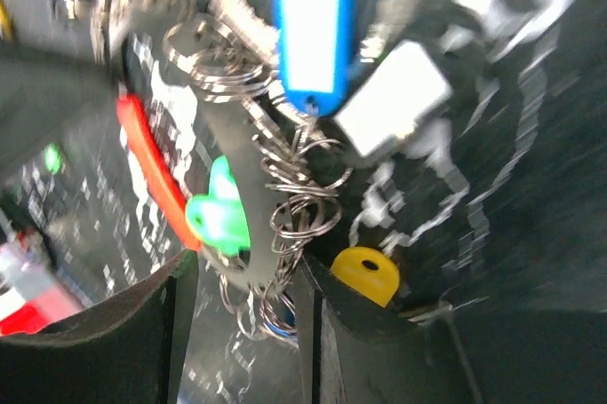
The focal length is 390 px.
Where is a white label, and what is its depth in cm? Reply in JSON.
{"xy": [405, 90], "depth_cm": 9.6}
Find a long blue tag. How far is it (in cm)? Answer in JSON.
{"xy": [314, 16], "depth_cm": 9.6}
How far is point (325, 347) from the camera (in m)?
0.080
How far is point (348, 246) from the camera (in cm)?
13.3
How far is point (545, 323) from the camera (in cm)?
3.3
